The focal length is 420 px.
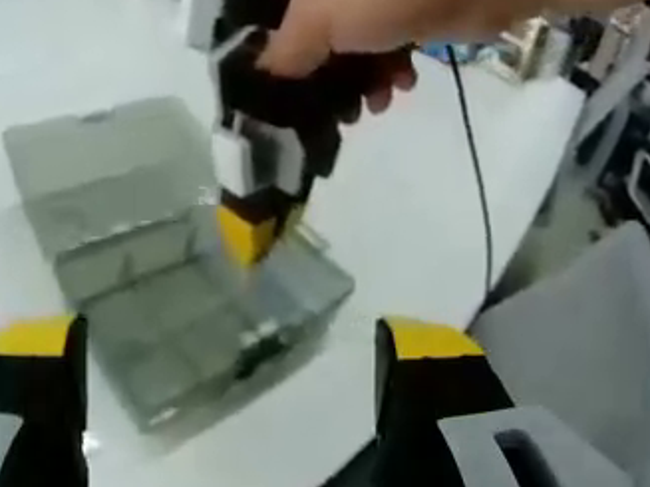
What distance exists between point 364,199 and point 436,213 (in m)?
0.09

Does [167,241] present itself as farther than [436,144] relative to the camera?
No

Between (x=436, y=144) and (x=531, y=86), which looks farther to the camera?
(x=531, y=86)

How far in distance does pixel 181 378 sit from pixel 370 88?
201mm

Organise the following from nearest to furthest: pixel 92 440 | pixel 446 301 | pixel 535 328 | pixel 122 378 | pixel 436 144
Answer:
pixel 92 440 < pixel 122 378 < pixel 535 328 < pixel 446 301 < pixel 436 144

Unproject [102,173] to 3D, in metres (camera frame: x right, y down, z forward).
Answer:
(-0.165, -0.048, 0.282)

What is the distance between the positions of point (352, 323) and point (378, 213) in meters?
0.15

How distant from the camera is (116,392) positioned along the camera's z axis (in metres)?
0.22

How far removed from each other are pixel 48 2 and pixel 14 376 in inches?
36.64

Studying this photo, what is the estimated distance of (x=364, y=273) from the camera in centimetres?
37.1

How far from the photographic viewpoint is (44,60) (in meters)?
0.47

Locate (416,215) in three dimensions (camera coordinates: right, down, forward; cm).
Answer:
(10.0, -2.7, 45.5)

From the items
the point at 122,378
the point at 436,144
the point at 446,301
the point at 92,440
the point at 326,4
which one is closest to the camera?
the point at 326,4

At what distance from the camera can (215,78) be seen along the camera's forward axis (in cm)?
16.9

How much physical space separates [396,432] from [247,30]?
166mm

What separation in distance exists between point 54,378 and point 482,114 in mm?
846

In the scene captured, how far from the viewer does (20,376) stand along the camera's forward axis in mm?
71

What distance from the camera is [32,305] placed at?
9.33 inches

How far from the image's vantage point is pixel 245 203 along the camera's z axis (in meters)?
0.21

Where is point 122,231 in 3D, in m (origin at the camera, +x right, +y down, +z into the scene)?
(-0.138, -0.004, 0.268)

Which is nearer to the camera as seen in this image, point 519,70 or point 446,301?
point 446,301

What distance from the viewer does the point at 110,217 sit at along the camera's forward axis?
0.882 ft

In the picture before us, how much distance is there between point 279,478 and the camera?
0.22 meters
